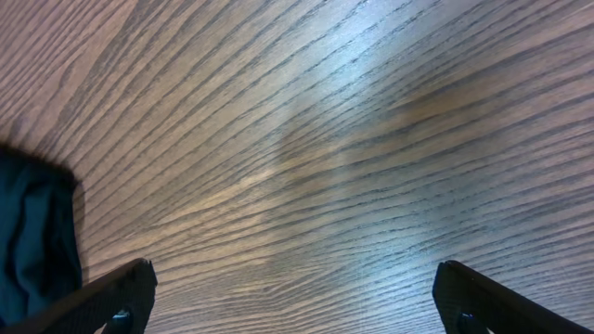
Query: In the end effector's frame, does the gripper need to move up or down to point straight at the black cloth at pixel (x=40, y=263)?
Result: down
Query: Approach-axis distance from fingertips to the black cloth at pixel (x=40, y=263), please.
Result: 124 millimeters
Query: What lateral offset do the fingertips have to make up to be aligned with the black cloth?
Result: left 219 millimeters
